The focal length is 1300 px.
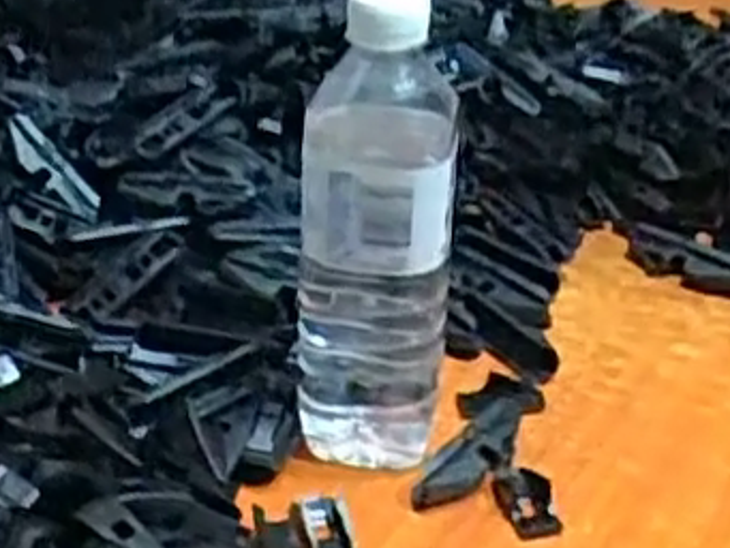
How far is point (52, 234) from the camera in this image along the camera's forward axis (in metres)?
0.710

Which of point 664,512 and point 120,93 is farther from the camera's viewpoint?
point 120,93

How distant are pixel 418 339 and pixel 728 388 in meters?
0.179

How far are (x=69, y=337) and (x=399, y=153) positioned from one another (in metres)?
0.197

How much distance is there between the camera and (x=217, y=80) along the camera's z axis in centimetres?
79.3

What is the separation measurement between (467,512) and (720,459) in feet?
0.417

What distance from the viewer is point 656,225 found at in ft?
2.538

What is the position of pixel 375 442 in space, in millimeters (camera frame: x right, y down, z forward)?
(5, 76, 596)

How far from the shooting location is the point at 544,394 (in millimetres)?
642

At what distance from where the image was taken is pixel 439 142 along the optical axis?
0.542 metres

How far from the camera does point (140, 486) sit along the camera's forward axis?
1.703 feet

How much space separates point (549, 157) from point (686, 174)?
8.9 cm

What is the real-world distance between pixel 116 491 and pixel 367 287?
13.6cm

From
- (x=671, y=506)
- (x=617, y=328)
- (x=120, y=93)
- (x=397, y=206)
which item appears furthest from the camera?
(x=120, y=93)

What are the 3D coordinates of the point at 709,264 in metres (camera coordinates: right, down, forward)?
(0.198, -0.006, 0.749)

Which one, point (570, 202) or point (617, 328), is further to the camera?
point (570, 202)

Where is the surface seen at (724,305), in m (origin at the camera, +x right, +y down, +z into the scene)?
(0.199, 0.017, 0.723)

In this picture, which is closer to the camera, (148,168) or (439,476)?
(439,476)

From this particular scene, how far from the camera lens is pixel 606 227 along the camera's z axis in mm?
790

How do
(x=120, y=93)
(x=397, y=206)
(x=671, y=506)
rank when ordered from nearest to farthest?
(x=397, y=206) < (x=671, y=506) < (x=120, y=93)

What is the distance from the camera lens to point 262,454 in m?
0.565

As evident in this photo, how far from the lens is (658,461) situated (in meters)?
0.602

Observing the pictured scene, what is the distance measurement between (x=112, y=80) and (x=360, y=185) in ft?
1.075
